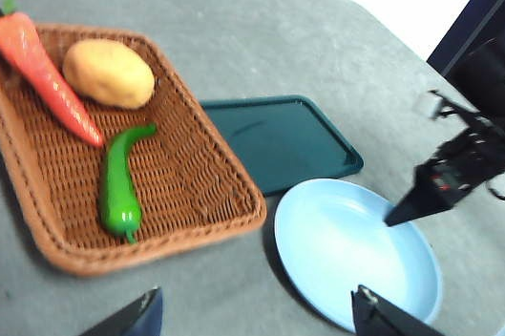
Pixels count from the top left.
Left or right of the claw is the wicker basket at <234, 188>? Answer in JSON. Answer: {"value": "left"}
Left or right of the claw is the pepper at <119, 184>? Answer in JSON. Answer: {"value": "left"}
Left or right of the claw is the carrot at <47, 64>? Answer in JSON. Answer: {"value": "left"}
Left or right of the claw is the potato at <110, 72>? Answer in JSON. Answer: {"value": "left"}
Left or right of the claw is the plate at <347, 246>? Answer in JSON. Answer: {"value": "right"}
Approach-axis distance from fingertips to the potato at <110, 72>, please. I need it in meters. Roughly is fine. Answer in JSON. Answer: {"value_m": 0.35}
